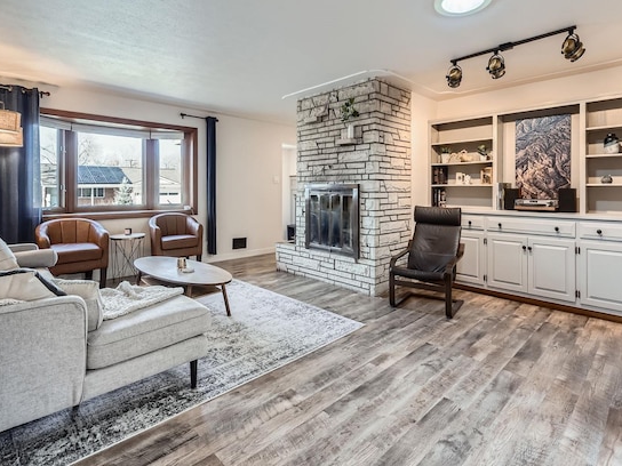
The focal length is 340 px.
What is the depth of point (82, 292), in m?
1.751
